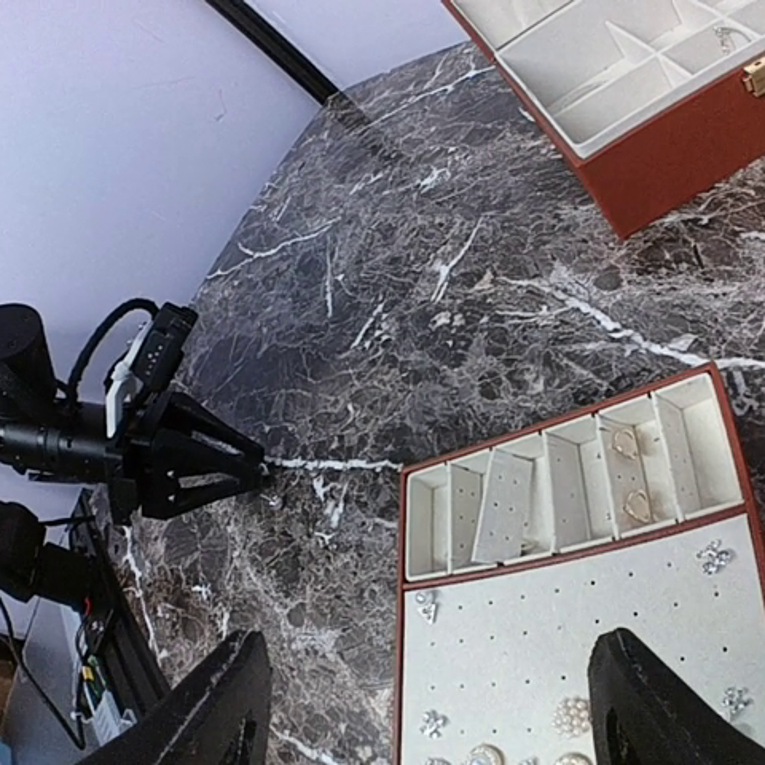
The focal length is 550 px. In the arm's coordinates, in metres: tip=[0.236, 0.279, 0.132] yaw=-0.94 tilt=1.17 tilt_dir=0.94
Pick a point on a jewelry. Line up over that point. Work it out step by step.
Jewelry: at (572, 717)
Going straight down, the gripper lands at: (627, 677)
Error right in the image ≈ -0.014 m
Error up in the image ≈ -0.012 m
Image right, in the arm's axes = (cos(yaw), sin(yaw)) = (cos(-0.94), sin(-0.94)) = (0.590, -0.808)
Image up, in the arm's axes = (-sin(yaw), cos(yaw)) = (0.808, 0.590)
Move = error right × image right + error up × image up = -0.014 × (0.590, -0.808) + (-0.012) × (0.808, 0.590) = (-0.018, 0.004) m
Goal = tip + move = (0.236, 0.279) + (-0.018, 0.004) = (0.218, 0.283) m
Length of the move = √((-0.018)² + 0.004²) = 0.018 m
Lined up already (within 0.02 m)? 0.018 < 0.02, so yes
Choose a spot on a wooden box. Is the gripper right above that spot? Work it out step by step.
Wooden box: at (695, 56)
Going straight down, the gripper lands at: (627, 677)
Error right in the image ≈ 0.136 m
Error up in the image ≈ 0.305 m
Image right, in the arm's axes = (cos(yaw), sin(yaw)) = (cos(-0.94), sin(-0.94)) = (0.590, -0.808)
Image up, in the arm's axes = (-sin(yaw), cos(yaw)) = (0.808, 0.590)
Move = error right × image right + error up × image up = 0.136 × (0.590, -0.808) + 0.305 × (0.808, 0.590) = (0.327, 0.070) m
Goal = tip + move = (0.236, 0.279) + (0.327, 0.070) = (0.563, 0.349) m
Length of the move = √(0.327² + 0.070²) = 0.334 m
Lined up (within 0.02 m)? 0.334 ≥ 0.02, so no
